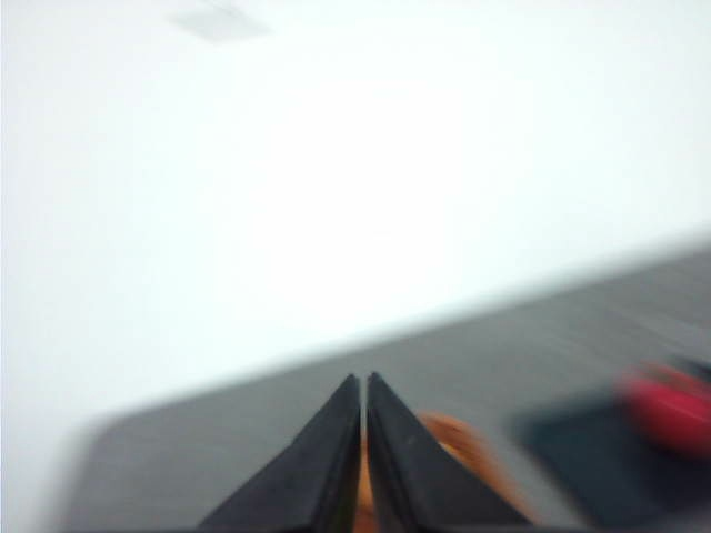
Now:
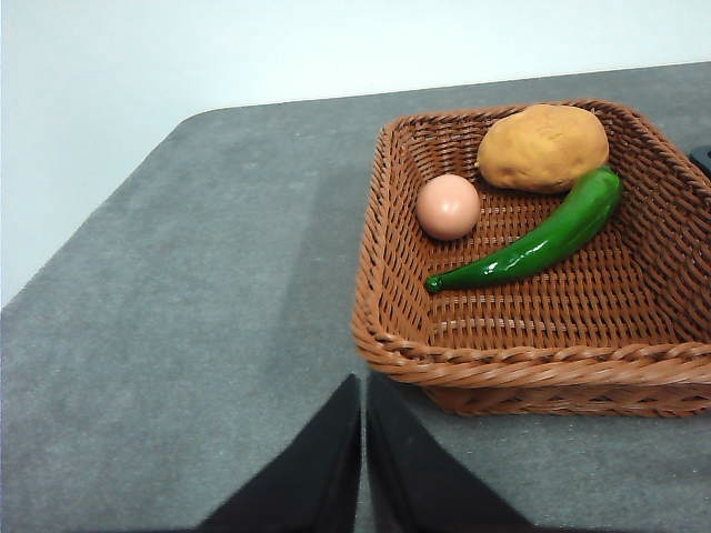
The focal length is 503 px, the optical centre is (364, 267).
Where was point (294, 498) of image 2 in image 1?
on the gripper
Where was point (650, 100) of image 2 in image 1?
[479, 358]
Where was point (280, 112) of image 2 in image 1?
[174, 412]
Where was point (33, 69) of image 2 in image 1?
out of view
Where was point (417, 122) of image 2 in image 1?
hidden
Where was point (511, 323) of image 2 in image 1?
out of view
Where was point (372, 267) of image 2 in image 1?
out of view
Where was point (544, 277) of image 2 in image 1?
out of view
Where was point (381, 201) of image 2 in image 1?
out of view
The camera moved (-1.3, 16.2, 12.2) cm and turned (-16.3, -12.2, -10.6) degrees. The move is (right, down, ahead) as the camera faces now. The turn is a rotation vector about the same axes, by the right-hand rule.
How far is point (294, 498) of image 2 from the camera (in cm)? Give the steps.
Same point in image 1: it moves with the camera, so can't triangulate
Estimated depth: about 7.3 cm
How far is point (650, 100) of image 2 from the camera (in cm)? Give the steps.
Same point in image 1: (479, 358)
Lens distortion: small
Corrected for the turn = (479, 358) rotated by (16.3, 12.2, 10.6) degrees = (589, 246)
Parallax in y = 246 - 100 = 146 px
Pixels from centre = 246 - 267 = -21 px
Depth = (focal length * move down - pixels from centre * move ahead) / parallax = (503 * 16.2 - (-21) * 12.2) / 146 = (8148.6 - (-256.2)) / 146 = 8404.8 / 146 = 57.6 cm
